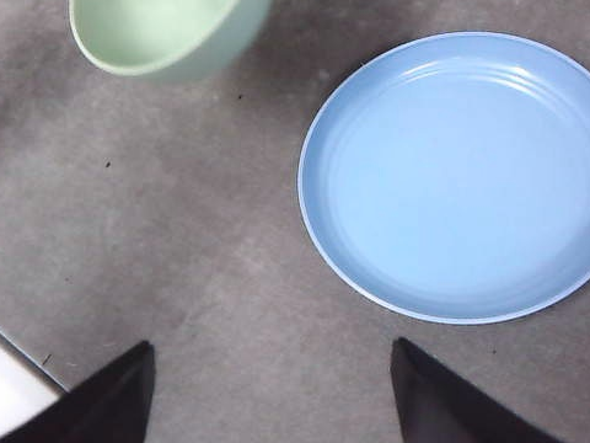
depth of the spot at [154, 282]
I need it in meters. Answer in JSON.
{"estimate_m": 0.402}
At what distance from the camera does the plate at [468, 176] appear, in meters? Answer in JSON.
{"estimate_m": 0.371}
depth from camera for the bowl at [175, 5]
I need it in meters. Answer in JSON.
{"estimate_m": 0.377}
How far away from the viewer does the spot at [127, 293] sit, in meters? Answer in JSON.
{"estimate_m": 0.404}
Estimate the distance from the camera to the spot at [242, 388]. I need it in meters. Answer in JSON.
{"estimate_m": 0.358}
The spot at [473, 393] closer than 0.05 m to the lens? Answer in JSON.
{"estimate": false}
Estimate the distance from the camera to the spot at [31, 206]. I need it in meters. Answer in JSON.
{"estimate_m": 0.455}
